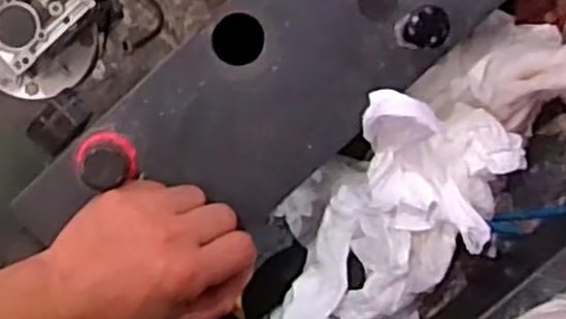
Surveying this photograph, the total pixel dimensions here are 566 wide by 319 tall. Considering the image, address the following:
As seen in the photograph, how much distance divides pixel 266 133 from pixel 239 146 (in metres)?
0.018

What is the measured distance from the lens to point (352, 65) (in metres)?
0.485

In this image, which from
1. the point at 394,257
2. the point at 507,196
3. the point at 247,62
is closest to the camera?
the point at 247,62

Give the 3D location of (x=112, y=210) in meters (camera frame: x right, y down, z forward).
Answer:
(-0.097, 0.029, 0.430)

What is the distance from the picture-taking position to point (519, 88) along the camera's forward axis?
539 mm

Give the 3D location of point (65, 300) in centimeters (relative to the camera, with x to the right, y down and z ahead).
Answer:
(-12.5, 8.1, 42.9)

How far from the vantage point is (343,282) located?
556 millimetres

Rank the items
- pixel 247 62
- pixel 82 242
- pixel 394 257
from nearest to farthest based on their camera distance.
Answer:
1. pixel 82 242
2. pixel 247 62
3. pixel 394 257

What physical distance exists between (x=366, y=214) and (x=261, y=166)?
3.93 inches

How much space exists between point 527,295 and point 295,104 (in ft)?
0.649

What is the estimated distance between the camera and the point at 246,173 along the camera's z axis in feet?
1.604

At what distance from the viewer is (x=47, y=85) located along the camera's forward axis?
32.39 inches

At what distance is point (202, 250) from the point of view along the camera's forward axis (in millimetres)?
438

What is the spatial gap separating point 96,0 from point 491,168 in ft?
1.293

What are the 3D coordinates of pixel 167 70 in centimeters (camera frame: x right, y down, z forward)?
(-7.2, -5.5, 47.1)

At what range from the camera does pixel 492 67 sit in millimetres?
540

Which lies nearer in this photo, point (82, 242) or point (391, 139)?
point (82, 242)

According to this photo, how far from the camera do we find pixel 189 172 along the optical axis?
478 mm

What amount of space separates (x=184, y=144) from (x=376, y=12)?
0.141 metres

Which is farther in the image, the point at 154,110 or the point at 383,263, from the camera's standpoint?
the point at 383,263

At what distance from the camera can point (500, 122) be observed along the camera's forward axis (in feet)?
1.840
